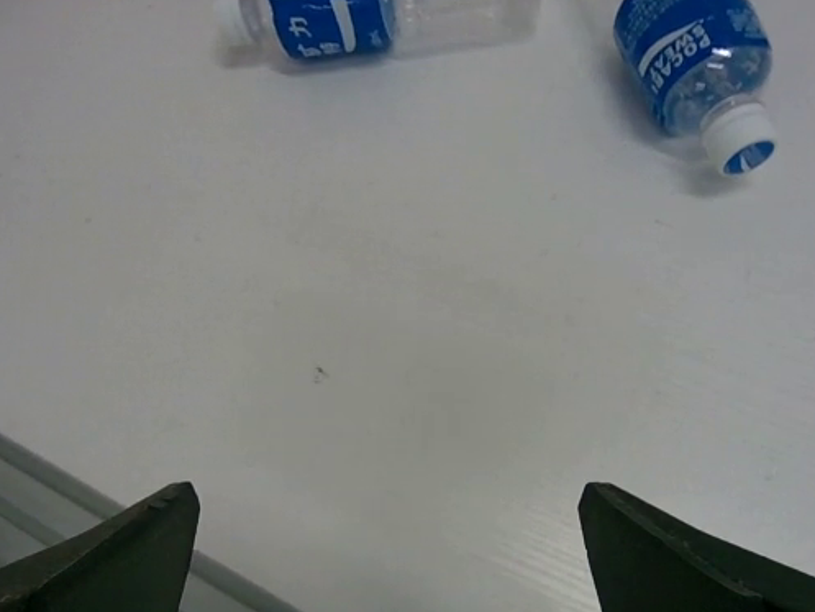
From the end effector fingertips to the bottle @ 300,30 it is 36.7 cm.
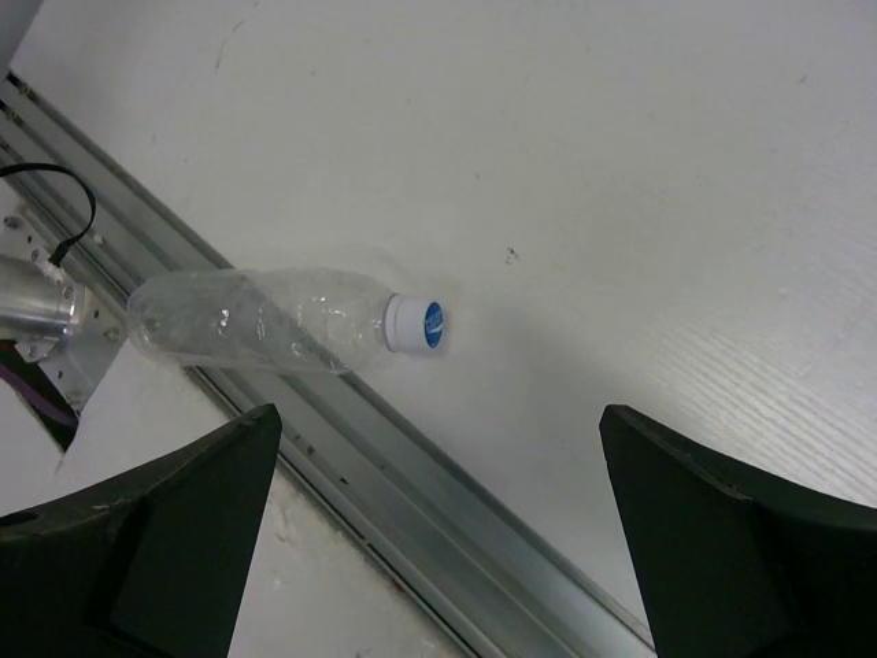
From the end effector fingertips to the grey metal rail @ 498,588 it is 18.5 cm.
